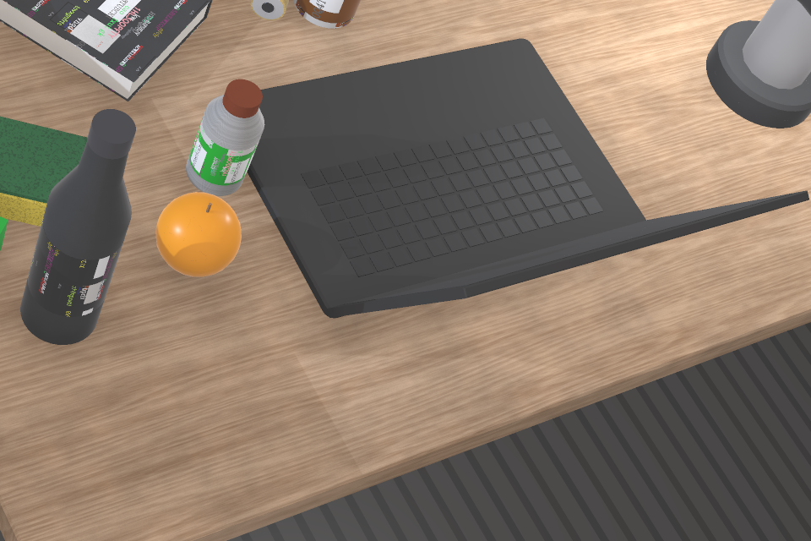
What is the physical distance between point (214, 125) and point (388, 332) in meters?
0.222

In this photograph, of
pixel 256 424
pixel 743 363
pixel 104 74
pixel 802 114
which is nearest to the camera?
pixel 256 424

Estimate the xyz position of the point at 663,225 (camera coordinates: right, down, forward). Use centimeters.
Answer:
(21.0, -3.7, 141.5)

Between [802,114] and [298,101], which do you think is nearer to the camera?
[298,101]

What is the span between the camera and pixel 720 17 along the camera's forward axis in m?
1.814

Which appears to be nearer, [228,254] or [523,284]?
[228,254]

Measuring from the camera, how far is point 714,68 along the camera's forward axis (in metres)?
1.737

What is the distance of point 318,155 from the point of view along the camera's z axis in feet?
4.968

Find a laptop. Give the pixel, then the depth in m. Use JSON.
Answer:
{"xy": [447, 181], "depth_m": 1.543}

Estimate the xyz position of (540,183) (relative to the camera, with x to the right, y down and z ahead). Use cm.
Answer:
(12.2, -7.8, 157.7)

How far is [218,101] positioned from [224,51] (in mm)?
163

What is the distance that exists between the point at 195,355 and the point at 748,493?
3.997 feet

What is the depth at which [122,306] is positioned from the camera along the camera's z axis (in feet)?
4.512

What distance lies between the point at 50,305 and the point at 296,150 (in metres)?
0.301

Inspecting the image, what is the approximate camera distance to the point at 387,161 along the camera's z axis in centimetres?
153.4

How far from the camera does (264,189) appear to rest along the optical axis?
4.835ft

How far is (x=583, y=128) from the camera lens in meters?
1.638

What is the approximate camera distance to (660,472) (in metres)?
2.355
